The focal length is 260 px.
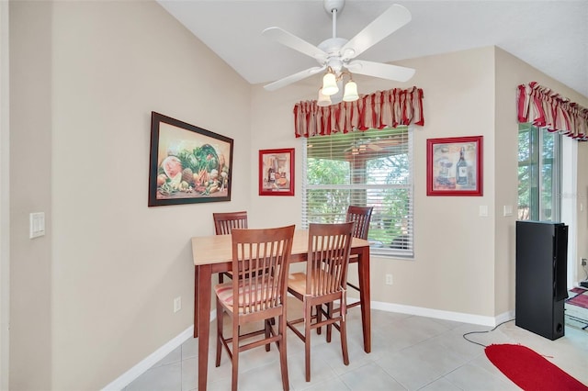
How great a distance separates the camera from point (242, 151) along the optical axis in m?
3.29

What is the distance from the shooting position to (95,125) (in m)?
1.58

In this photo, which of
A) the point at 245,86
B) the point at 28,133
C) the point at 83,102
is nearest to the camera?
the point at 28,133

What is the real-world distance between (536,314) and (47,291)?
3699 millimetres

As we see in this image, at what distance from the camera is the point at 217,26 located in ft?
7.51

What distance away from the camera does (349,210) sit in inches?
113

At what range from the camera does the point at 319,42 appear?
244cm

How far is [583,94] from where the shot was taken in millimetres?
3738

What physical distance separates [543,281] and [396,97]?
2213 mm

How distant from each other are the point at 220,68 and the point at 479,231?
10.5 feet

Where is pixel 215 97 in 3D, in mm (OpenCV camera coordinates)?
(-837, -1043, 2771)

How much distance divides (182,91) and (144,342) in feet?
6.73

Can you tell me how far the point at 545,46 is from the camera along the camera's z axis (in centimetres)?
254

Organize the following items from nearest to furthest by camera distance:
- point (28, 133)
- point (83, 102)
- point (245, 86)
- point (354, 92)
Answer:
point (28, 133) → point (83, 102) → point (354, 92) → point (245, 86)

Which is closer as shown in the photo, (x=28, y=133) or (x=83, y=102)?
(x=28, y=133)

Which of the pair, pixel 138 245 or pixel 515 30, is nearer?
pixel 138 245

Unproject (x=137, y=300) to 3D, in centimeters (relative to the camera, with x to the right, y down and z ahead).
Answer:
(-113, 76, 188)

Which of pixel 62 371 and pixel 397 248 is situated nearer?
pixel 62 371

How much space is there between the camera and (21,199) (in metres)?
1.21

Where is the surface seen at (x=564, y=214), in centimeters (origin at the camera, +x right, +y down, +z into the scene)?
(381, 26, 366)

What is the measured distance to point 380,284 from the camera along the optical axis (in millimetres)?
2949

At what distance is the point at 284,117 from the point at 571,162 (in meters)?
4.04

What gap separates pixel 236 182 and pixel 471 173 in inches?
101
